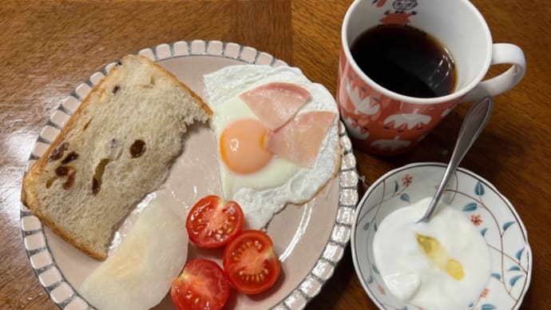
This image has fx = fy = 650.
the cherry tomato half at (x=251, y=262), width
Use cm. Digits only. 3.6
Set the gripper width for the toasted bread slice at (x=111, y=153): how wide is it, in cm? Digits only. 6.9
would the slice of ham at (x=275, y=102) be more than 7 centimeters across
Reply YES or NO. NO.
Find the true width of the fried egg. Use cm. Digits only. 9.2
What depth does the camera see the toasted bread slice at (x=111, y=153) at, in cm? Digits only. 40.2
the depth at the metal spoon, in cm? Digits only. 39.1
